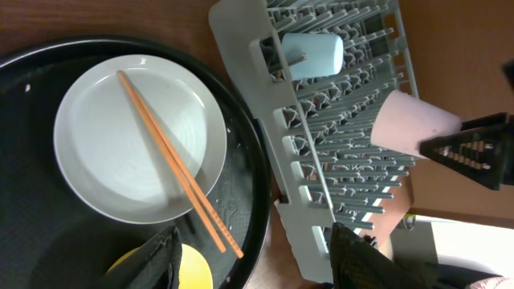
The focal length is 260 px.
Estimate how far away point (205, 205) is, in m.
0.316
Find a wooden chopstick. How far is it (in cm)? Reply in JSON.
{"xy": [172, 156], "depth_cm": 30.7}
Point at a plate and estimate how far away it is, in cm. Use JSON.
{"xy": [113, 165], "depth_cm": 27.8}
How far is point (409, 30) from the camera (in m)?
0.671
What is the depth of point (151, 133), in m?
0.303
